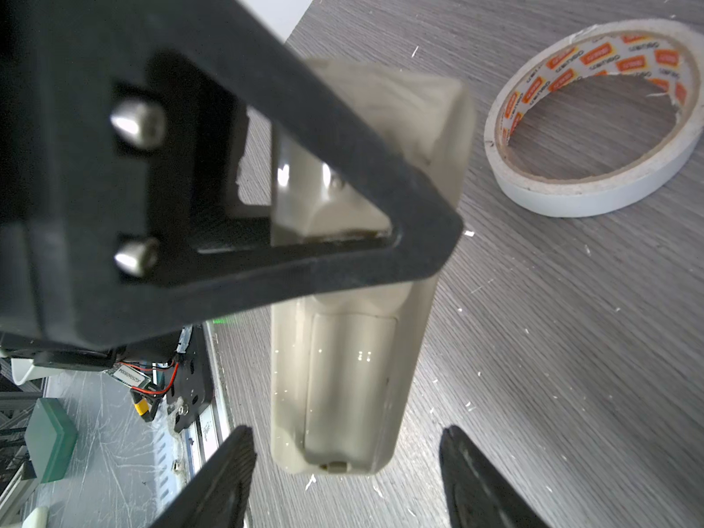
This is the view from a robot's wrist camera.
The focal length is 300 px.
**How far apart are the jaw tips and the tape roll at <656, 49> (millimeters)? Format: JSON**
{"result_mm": 219}

